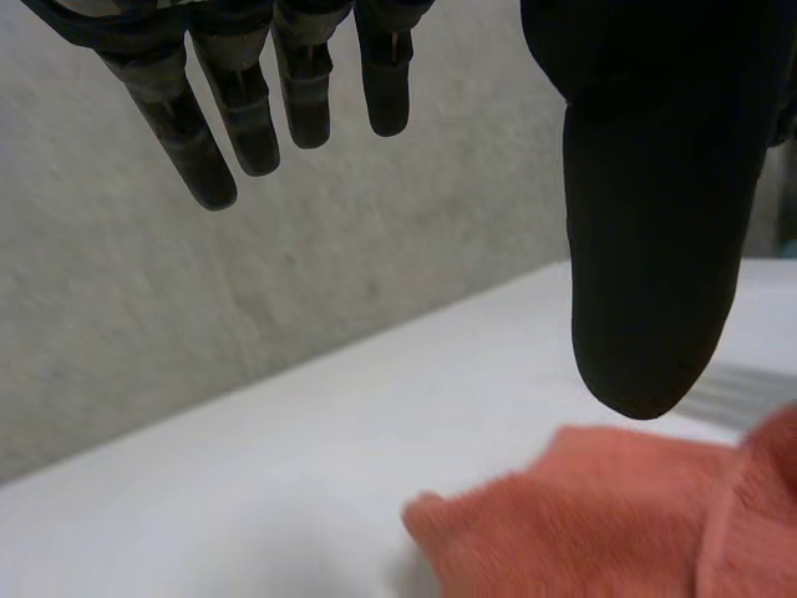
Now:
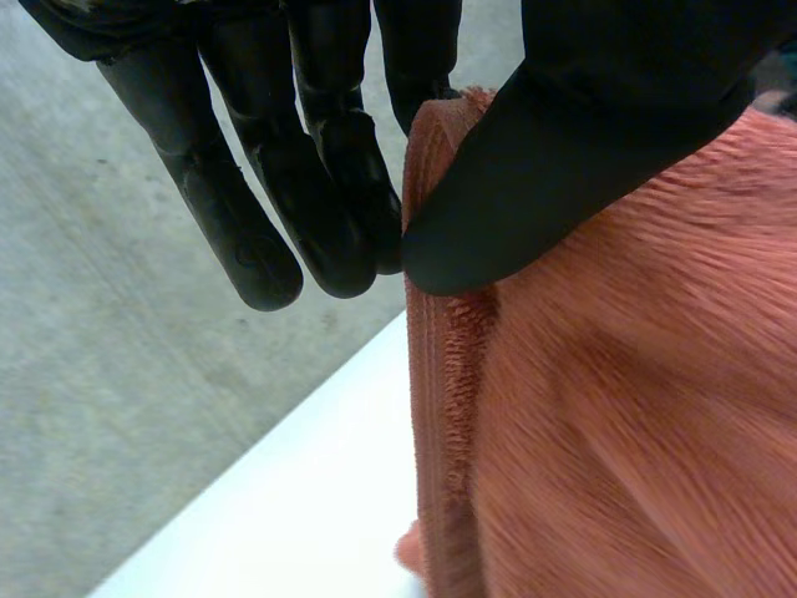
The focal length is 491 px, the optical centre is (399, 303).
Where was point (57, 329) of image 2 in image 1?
[117, 200]
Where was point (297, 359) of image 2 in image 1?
[327, 315]
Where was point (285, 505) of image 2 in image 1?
[274, 445]
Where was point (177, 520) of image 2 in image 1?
[160, 425]
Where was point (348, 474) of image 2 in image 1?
[347, 436]
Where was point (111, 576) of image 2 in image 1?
[81, 454]
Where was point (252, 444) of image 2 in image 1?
[256, 380]
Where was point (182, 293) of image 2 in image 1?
[243, 210]
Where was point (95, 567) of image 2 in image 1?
[69, 440]
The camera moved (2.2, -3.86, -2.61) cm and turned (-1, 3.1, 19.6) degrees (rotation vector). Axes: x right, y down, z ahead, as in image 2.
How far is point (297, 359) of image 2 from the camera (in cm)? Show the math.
Same point in image 1: (327, 315)
Lens distortion: small
Without the rotation = (327, 315) rotated by (1, -3.1, -19.6) degrees = (307, 335)
Disparity in y = 335 - 359 = -24 px
Pixels from centre = 335 - 303 = 32 px
Depth = (focal length * move down - pixels from centre * move ahead) / disparity = (491 * (-3.86) - 32 * (-2.61)) / (-24) = (-1895.26 - (-83.52)) / (-24) = -1811.74 / (-24) = 75.5 cm
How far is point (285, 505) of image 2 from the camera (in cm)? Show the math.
Same point in image 1: (274, 445)
Lens distortion: small
Without the rotation = (274, 445) rotated by (1, -3.1, -19.6) degrees = (301, 476)
Disparity in y = 476 - 505 = -29 px
Pixels from centre = 476 - 303 = 173 px
Depth = (focal length * move down - pixels from centre * move ahead) / disparity = (491 * (-3.86) - 173 * (-2.61)) / (-29) = (-1895.26 - (-451.53)) / (-29) = -1443.73 / (-29) = 49.8 cm
